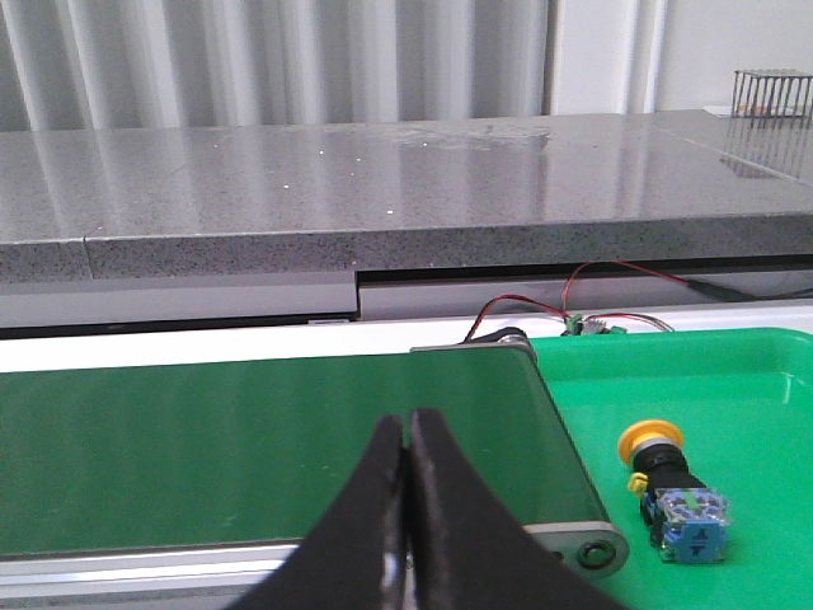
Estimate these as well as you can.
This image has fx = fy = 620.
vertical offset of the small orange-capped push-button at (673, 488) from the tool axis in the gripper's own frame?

down: 9.9 centimetres

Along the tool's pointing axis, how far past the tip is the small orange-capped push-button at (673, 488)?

11.7 centimetres

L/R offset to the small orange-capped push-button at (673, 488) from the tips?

right: 11.1 centimetres

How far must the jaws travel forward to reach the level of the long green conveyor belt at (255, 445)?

11.9 centimetres

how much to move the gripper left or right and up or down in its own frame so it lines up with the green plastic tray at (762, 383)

right: 21.6 centimetres, then down: 11.4 centimetres

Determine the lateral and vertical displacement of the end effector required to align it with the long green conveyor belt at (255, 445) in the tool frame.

left: 6.3 centimetres, then down: 7.8 centimetres

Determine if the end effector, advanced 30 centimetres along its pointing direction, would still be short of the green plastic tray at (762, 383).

no

